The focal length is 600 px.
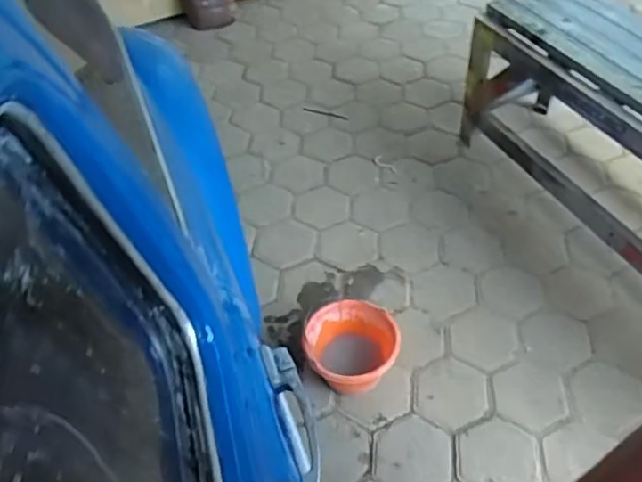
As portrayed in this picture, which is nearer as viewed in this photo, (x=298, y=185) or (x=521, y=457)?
(x=521, y=457)

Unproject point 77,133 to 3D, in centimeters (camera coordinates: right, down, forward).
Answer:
(-17.6, -7.8, 44.5)

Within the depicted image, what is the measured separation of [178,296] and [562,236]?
1558mm

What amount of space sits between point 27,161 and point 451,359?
1.40 metres

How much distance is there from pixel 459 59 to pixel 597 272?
1.30m

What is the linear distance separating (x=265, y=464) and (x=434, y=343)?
3.783 feet

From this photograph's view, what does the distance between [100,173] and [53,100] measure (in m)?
0.07

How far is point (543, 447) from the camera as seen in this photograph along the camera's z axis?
4.688ft

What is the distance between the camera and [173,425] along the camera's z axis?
0.50 meters

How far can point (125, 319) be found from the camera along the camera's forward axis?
489mm

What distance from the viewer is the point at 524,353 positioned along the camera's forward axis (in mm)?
1609

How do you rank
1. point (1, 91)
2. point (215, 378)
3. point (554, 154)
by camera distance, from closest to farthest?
1. point (1, 91)
2. point (215, 378)
3. point (554, 154)

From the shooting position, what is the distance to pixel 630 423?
1.45 metres

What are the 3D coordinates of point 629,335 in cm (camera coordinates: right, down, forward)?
(85.4, 26.1, 161.3)

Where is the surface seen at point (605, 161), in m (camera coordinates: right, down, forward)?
(1.015, -0.281, 2.081)

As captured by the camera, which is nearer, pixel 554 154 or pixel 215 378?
pixel 215 378

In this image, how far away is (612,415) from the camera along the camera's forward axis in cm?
146.3

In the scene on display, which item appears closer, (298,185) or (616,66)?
(616,66)

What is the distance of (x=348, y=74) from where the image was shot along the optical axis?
261.8cm

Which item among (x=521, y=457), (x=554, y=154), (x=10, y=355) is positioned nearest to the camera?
(x=10, y=355)

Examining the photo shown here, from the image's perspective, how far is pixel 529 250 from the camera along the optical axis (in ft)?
6.07

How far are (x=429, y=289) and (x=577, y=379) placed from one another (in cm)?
47.9

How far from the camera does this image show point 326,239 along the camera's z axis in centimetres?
200.0
